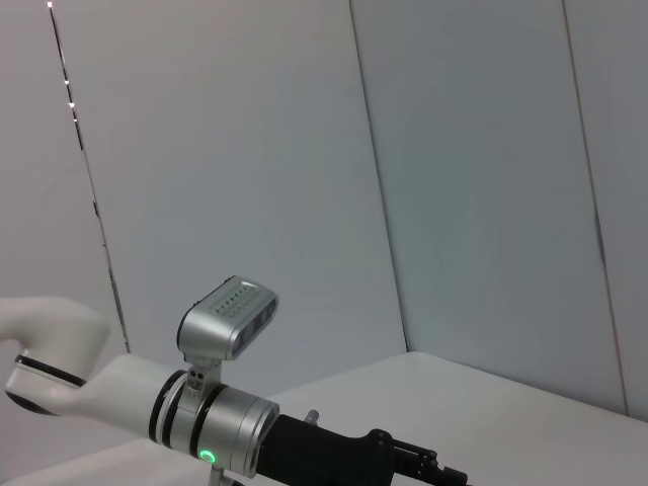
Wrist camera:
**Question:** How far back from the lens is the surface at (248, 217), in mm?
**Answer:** Depth: 842mm.

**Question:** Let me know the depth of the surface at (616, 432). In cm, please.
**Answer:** Looks like 57.7cm.

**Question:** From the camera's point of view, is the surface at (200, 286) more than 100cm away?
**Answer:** No

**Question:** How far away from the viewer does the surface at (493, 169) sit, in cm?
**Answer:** 71.1cm or so.

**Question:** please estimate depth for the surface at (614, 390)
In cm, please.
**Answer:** I'd estimate 62.6cm.

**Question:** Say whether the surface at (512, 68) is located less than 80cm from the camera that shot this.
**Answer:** Yes

